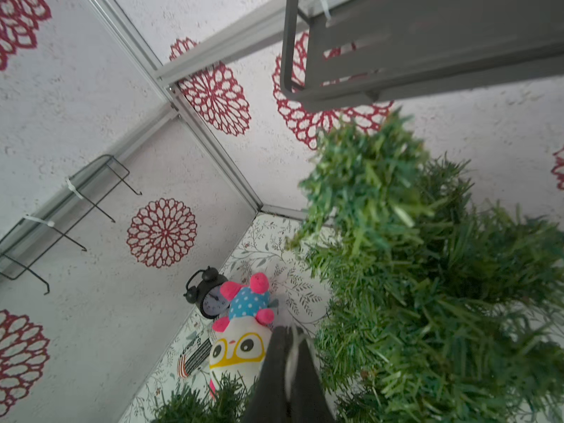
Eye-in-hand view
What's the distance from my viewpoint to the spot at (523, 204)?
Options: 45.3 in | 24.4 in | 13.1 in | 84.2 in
13.1 in

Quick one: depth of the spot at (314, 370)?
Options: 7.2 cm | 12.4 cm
7.2 cm

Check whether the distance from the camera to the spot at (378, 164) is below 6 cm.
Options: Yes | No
No

